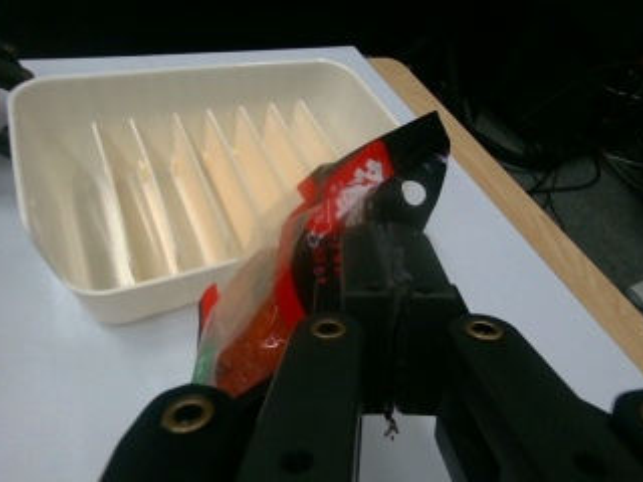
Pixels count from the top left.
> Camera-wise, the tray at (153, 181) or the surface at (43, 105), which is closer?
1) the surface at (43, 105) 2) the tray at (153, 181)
1)
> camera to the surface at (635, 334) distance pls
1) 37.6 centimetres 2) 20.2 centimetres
1)
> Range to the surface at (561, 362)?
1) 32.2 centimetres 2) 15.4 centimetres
1)
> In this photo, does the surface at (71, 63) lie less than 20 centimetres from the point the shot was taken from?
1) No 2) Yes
1)
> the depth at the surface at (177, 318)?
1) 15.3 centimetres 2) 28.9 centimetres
2)
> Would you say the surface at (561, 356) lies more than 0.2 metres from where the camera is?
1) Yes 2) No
1)
